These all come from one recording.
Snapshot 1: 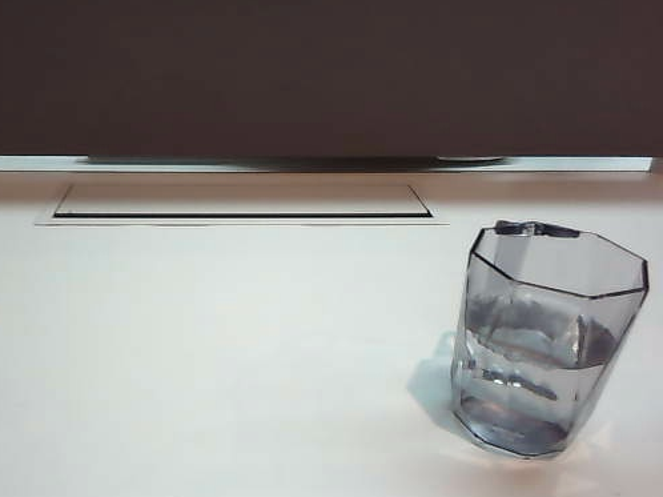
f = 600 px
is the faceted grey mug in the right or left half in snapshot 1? Right
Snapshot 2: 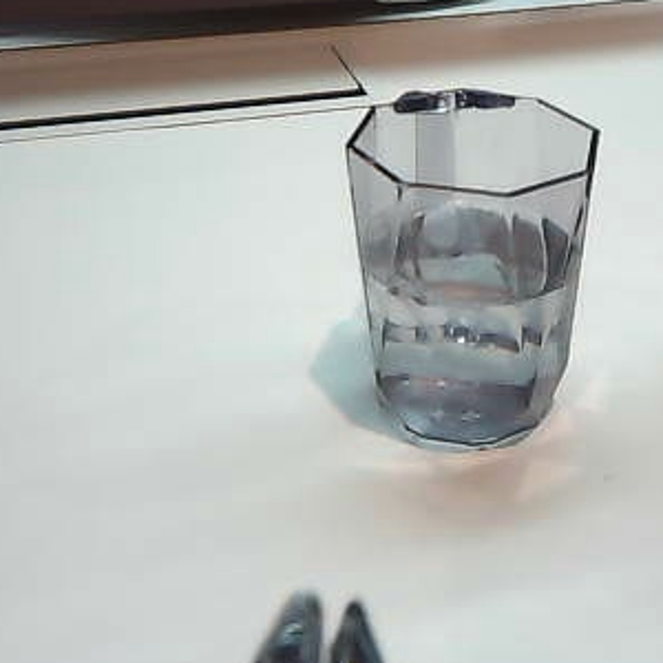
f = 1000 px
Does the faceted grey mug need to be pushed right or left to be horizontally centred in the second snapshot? Left
